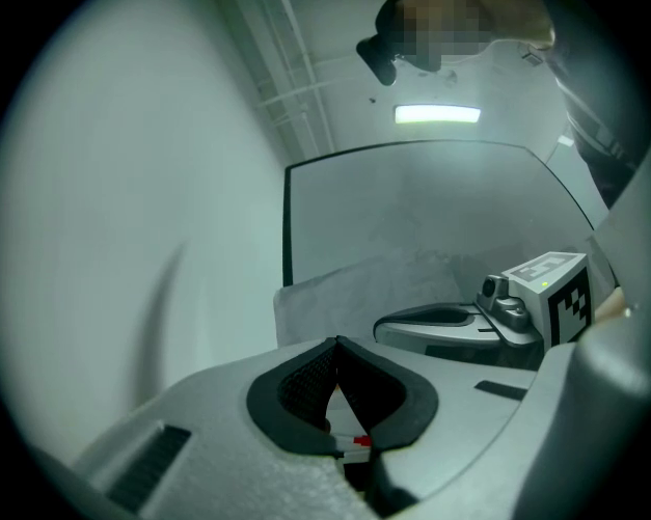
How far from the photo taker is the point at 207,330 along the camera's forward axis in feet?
1.281

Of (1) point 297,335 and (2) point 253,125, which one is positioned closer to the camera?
(1) point 297,335

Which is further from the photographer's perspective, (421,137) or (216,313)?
(421,137)

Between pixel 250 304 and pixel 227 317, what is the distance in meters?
0.141

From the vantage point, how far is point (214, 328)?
0.419 meters

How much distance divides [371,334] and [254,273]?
654 mm

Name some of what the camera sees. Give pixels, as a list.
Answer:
- red marker (360, 442)

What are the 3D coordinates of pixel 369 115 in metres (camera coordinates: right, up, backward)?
(0.622, 2.108, -1.759)

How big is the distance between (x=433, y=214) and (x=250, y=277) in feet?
2.358

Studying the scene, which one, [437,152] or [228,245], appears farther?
[228,245]

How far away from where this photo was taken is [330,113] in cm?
171.7

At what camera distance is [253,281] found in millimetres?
696

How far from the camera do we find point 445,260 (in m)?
0.236

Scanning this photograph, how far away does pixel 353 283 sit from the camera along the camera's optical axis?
24.3 cm

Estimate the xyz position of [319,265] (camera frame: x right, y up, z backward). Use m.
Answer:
(-0.012, -0.010, -0.291)

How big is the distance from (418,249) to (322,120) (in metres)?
2.295

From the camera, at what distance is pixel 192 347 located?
324mm

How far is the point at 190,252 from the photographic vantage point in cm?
40.6
